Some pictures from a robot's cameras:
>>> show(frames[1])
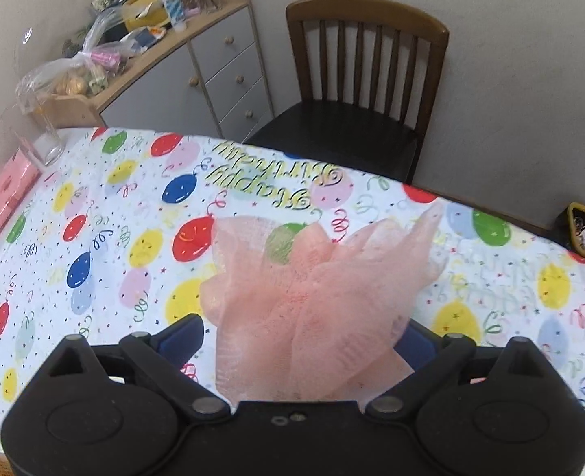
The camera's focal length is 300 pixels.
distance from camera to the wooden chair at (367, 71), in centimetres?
77.0 centimeters.
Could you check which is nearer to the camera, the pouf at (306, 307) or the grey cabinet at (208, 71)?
The pouf.
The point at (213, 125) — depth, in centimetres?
76.5 centimeters.
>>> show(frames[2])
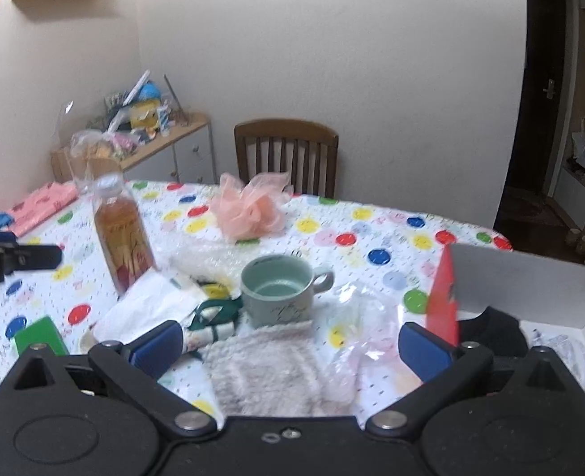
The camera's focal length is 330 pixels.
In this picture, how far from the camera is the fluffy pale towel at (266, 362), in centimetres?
33.3 centimeters.
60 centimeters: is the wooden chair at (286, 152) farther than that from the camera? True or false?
True.
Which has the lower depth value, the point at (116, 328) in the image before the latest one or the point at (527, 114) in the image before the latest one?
The point at (116, 328) in the image before the latest one.
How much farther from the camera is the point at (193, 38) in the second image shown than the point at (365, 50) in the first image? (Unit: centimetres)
45.4 centimeters.
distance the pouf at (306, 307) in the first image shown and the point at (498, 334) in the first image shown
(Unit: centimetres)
16.9 centimeters.
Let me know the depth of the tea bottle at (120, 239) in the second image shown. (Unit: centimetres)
38.4 centimeters.
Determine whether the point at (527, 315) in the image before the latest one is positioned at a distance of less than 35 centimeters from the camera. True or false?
True.
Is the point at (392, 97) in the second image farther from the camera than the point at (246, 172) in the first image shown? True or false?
True.
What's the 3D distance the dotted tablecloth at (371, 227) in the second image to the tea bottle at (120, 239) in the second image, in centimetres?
42.7 centimeters.
